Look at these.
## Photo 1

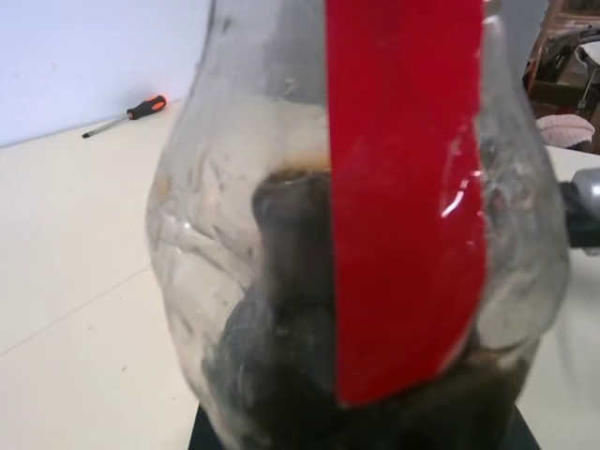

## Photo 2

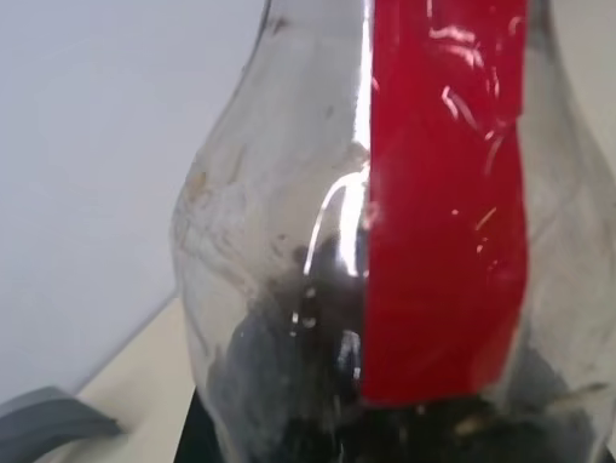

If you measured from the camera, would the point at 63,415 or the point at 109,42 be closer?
point at 63,415
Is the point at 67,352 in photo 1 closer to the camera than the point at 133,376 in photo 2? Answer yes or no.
Yes.
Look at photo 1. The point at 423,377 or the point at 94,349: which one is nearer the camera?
point at 423,377
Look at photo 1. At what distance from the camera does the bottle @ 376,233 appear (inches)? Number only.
4.1
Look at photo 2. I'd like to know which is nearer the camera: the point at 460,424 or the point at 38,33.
point at 460,424
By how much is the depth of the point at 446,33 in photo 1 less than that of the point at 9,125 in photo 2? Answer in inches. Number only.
14.0
